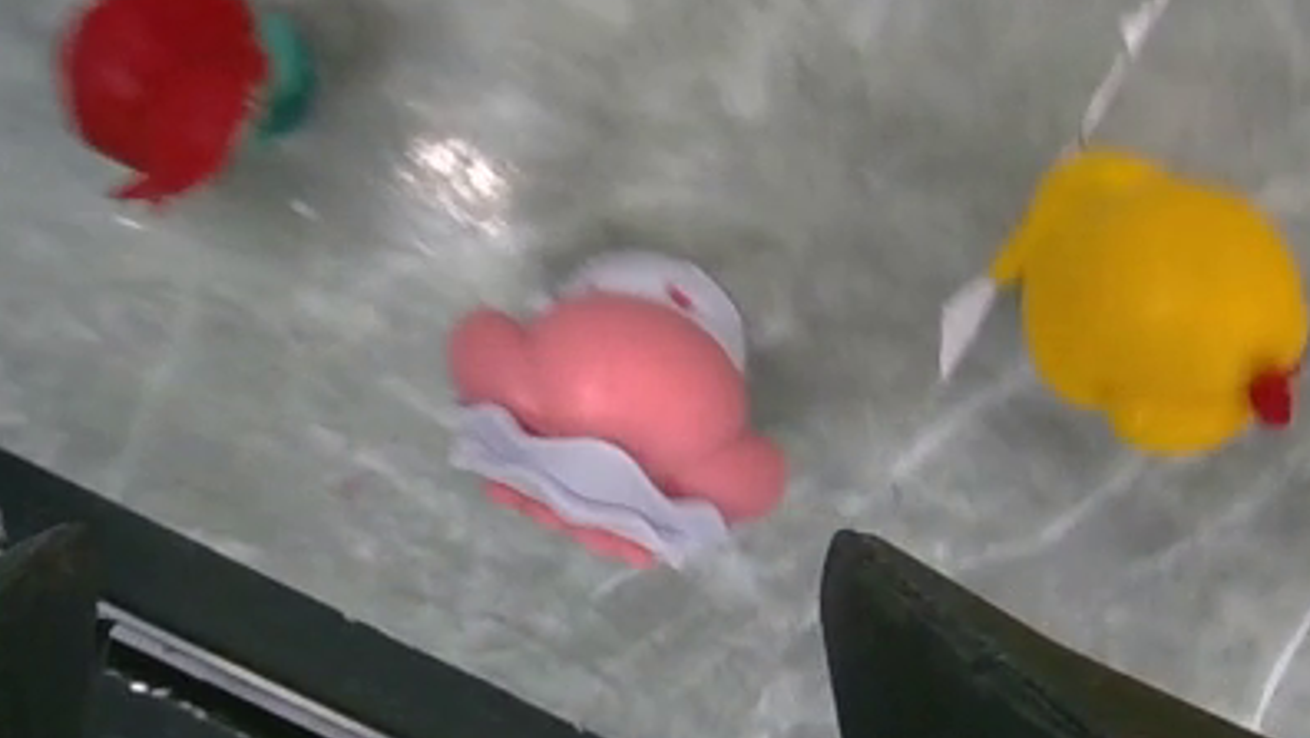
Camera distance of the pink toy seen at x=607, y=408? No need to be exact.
Roughly 20 cm.
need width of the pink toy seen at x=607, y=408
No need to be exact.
Roughly 5 cm.
